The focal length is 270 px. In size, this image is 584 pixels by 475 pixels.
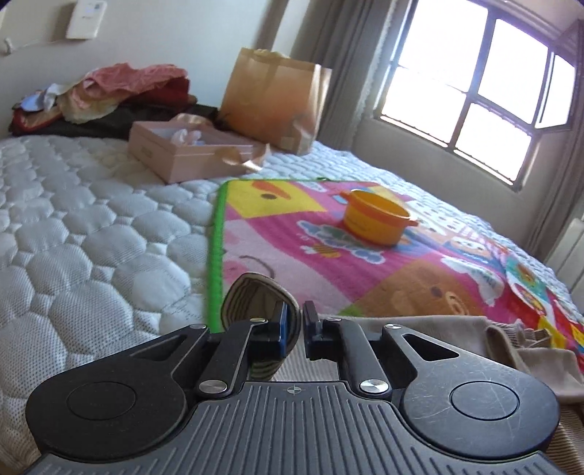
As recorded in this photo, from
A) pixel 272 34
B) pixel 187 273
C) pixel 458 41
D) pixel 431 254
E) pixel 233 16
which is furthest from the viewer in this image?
pixel 458 41

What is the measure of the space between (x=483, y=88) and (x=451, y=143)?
684mm

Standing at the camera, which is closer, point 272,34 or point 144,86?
point 144,86

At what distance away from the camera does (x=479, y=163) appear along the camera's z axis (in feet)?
6.408

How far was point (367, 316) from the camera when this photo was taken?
0.906ft

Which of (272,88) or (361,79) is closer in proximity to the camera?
(272,88)

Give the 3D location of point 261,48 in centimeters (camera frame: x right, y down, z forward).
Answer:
(-24.3, -128.3, 145.4)

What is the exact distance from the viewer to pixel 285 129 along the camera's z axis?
0.915 meters

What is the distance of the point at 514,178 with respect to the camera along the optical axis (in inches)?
73.47

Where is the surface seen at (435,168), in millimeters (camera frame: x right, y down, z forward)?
(1143, -650, 2047)

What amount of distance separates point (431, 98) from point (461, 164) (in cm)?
65.9

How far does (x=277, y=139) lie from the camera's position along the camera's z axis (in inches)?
36.76

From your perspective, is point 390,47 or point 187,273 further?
point 390,47

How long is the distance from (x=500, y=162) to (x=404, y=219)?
7.415ft

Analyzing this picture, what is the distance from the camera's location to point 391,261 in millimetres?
389

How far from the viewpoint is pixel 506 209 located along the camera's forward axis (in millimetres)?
1877

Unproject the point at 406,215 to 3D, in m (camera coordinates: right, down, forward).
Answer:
(0.208, -0.059, 0.506)

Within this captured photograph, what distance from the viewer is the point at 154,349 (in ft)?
0.248

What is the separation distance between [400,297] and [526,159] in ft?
8.375

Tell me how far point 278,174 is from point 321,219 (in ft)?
0.777

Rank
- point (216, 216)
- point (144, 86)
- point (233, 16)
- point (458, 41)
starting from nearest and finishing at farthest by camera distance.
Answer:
point (216, 216) → point (144, 86) → point (233, 16) → point (458, 41)

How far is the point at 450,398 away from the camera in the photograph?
53 mm

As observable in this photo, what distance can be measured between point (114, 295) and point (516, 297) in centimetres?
65.1
